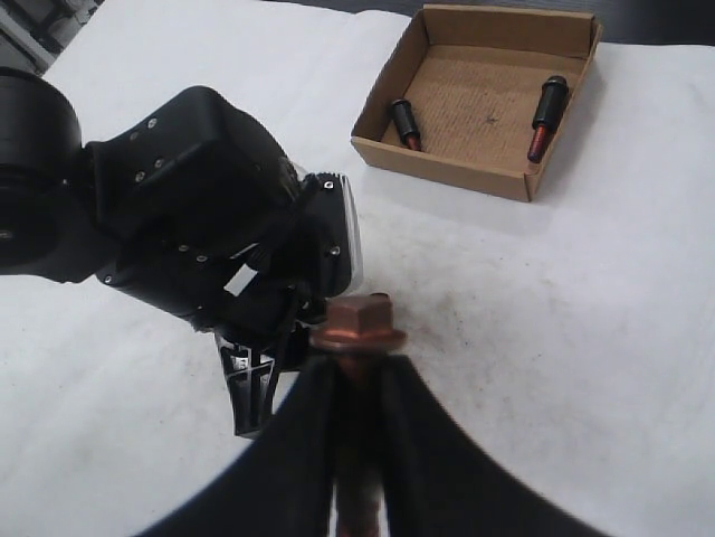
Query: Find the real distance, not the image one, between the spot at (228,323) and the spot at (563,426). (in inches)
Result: approx 8.5 inches
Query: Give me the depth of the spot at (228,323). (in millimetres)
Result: It's 306 millimetres away.
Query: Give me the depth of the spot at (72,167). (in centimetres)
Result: The spot at (72,167) sits about 21.7 centimetres away.
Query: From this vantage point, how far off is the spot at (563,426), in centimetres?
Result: About 34.6 centimetres from the camera.
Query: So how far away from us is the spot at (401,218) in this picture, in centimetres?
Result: The camera is 45.4 centimetres from the spot at (401,218).
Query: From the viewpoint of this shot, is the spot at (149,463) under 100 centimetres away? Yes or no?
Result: yes
